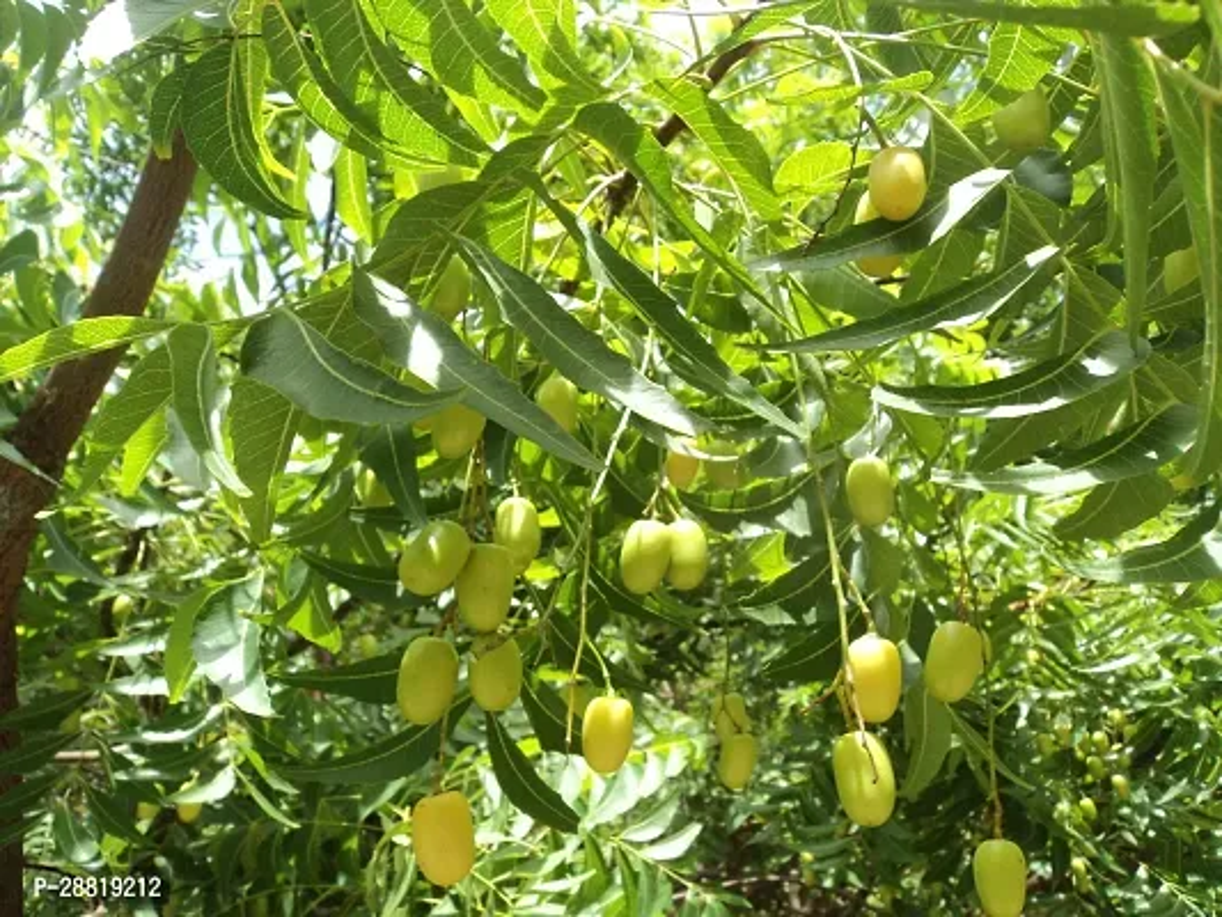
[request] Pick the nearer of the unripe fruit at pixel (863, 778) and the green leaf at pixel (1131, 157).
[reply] The closer one is the green leaf.
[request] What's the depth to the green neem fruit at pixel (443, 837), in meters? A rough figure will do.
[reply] It's roughly 0.42 m from the lens.
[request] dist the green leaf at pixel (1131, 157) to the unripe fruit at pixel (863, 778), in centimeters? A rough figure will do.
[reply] About 14 cm, straight-line.
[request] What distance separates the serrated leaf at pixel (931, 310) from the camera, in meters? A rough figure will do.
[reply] About 0.37 m from the camera.
